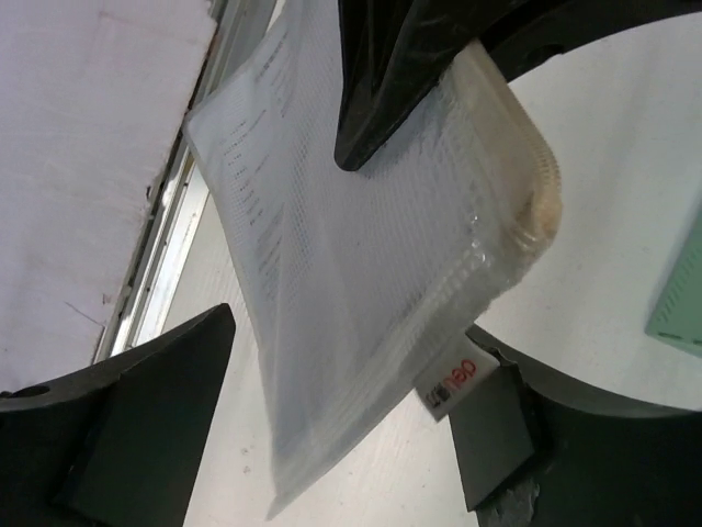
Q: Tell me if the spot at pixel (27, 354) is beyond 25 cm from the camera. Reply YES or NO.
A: YES.
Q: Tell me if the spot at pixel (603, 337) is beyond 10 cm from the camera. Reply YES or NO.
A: YES.
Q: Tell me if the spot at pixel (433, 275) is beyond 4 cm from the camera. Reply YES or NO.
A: YES.
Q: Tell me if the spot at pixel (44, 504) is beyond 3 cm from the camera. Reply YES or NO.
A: YES.
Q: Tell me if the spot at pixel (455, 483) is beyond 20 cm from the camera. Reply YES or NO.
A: YES.
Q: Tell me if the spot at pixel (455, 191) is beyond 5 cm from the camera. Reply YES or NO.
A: YES.
